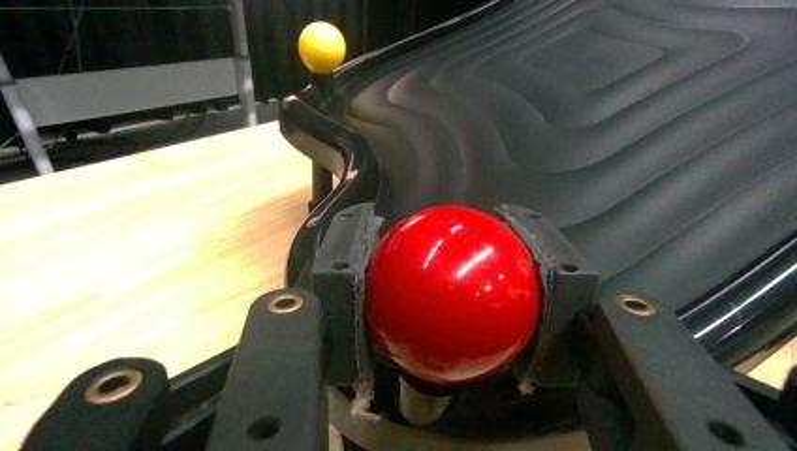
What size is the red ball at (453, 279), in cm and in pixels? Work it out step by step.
True span ≈ 3.5 cm
Endpoints: (453, 207), (453, 384)
Span in the image = 384 - 207 = 177 px
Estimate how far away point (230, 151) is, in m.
0.439
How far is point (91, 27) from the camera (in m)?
1.468
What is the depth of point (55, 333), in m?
0.225
